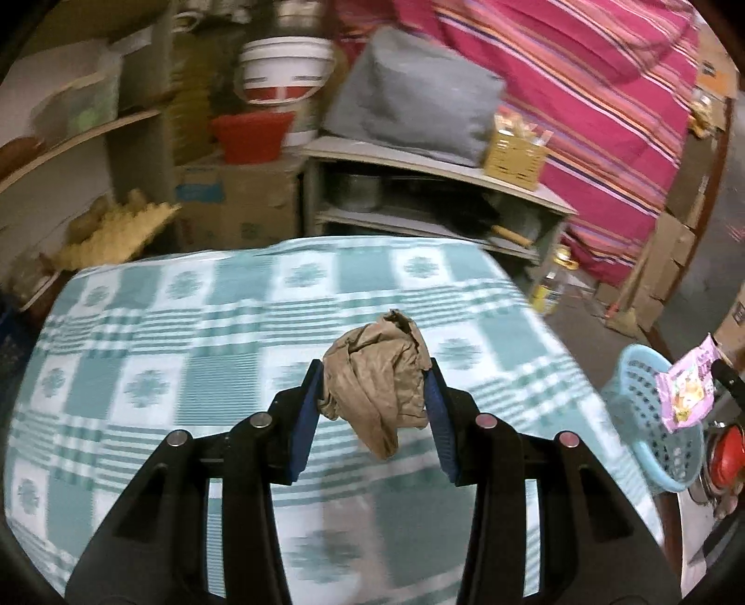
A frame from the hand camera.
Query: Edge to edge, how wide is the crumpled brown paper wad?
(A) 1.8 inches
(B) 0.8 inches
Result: (A)
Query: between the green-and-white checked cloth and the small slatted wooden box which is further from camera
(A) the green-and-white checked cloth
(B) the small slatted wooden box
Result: (B)
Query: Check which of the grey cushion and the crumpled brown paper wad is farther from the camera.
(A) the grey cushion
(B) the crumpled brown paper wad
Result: (A)
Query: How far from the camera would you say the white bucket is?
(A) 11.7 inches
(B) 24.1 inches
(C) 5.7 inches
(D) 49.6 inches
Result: (B)
